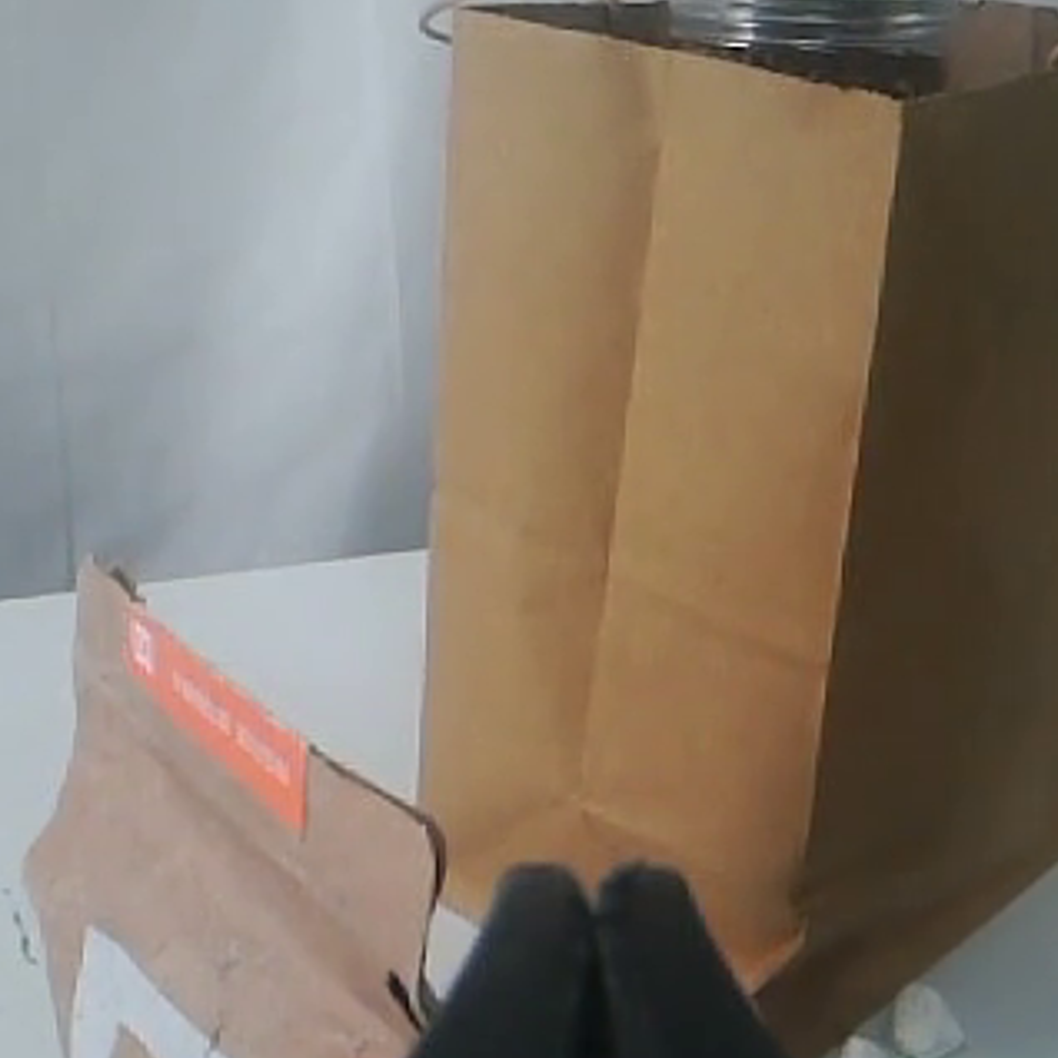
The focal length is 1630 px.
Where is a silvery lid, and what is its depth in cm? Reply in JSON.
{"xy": [740, 8], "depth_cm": 39.8}
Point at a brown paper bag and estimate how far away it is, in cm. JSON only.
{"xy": [813, 354], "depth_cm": 36.2}
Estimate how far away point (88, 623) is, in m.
0.313
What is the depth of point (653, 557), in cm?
41.2
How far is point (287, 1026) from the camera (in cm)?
27.0
